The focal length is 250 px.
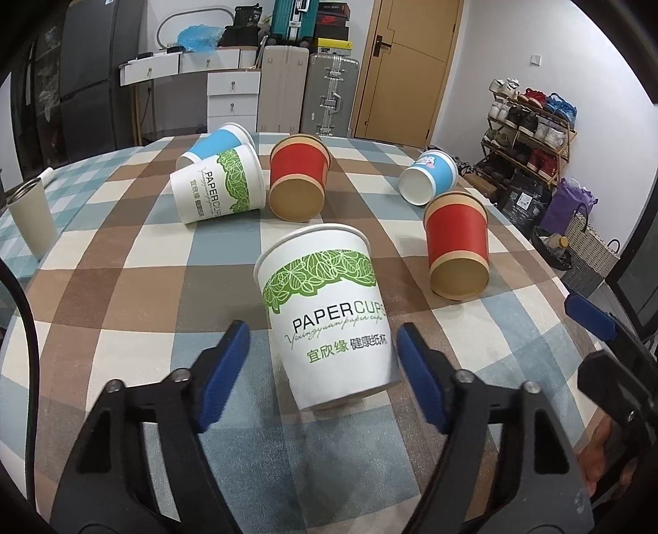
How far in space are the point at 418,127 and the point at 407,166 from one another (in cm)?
335.6

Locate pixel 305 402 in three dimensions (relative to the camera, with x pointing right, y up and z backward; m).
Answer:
(-0.009, -0.069, -0.112)

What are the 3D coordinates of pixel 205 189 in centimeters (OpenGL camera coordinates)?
(-12.3, 7.8, -23.3)

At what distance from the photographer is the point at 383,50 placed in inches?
89.12

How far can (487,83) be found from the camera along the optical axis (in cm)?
213.5

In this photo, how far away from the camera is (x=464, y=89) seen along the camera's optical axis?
2517 mm

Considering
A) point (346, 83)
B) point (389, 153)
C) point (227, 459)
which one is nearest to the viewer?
point (227, 459)

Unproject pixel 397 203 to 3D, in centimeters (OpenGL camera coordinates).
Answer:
(11.2, 9.4, -37.4)

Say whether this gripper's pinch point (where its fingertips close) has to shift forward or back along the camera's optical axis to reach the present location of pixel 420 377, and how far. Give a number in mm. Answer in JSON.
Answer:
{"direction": "back", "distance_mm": 43}

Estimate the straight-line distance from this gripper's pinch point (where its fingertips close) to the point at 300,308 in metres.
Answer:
0.019

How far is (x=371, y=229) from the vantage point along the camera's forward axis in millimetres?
311

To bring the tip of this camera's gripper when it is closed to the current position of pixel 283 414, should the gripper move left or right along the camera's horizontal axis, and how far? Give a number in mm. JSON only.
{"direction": "left", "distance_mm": 27}

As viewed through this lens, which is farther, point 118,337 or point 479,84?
point 479,84

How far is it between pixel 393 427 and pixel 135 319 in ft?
0.738

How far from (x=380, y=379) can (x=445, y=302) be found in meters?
0.163

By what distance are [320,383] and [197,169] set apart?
0.785ft

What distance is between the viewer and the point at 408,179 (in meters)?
0.362

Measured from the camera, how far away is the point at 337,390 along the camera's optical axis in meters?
0.107

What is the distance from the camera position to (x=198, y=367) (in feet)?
0.255

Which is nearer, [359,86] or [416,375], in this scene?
[416,375]

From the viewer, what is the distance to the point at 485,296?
0.841 feet

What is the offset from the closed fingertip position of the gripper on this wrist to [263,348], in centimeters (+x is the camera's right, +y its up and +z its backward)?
(-4.6, -2.8, -4.9)

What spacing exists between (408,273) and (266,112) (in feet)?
6.773

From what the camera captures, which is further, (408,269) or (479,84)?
(479,84)

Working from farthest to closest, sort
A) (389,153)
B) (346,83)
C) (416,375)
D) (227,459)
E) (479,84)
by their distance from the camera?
(479,84) → (346,83) → (389,153) → (227,459) → (416,375)

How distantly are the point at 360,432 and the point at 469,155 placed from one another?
3.682 metres

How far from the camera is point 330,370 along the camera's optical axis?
11.1 cm
